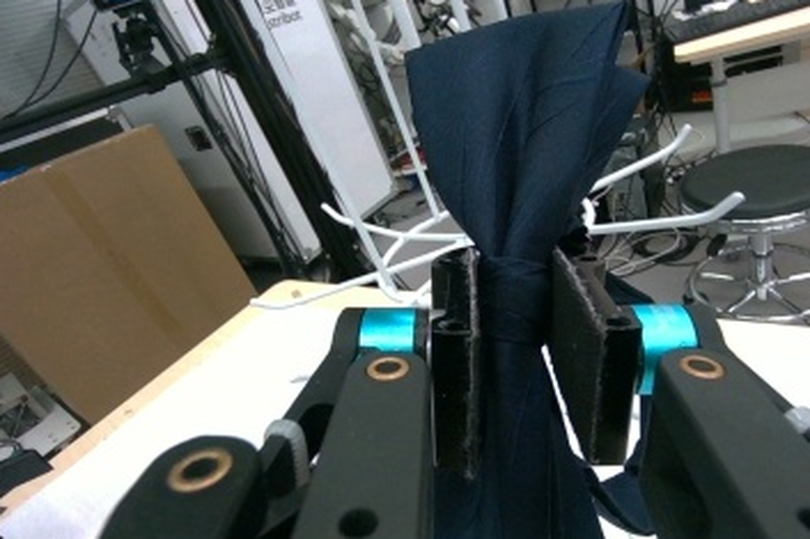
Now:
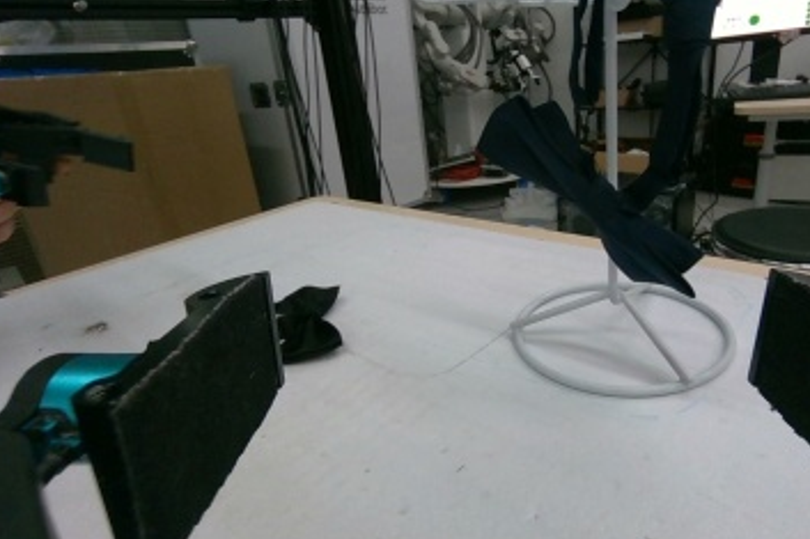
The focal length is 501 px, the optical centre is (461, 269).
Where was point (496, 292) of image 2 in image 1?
hidden
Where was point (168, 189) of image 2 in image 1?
[135, 264]
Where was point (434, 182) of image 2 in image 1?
[397, 171]
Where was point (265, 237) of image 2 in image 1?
[233, 376]
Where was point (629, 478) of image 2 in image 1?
out of view
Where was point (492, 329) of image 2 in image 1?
hidden
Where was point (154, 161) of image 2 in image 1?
[113, 242]
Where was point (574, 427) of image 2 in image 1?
out of view
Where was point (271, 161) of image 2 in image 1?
[230, 200]
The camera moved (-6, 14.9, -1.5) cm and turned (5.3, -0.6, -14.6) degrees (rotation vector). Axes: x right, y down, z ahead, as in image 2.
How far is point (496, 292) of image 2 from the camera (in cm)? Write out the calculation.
In image 1: hidden, so can't triangulate
Depth by eye: about 40.1 cm
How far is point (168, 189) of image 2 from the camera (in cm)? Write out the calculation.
In image 1: (135, 264)
Lens distortion: small
Corrected for the turn = (135, 264) rotated by (-5.3, 0.6, 14.6) degrees = (150, 229)
Disparity in y = 229 - 189 = 40 px
Pixels from centre = 229 - 269 = -40 px
Depth = (focal length * move down - pixels from centre * move ahead) / disparity = (501 * 14.9 - (-40) * (-1.5)) / 40 = (7464.9 - 60) / 40 = 7404.9 / 40 = 185.1 cm
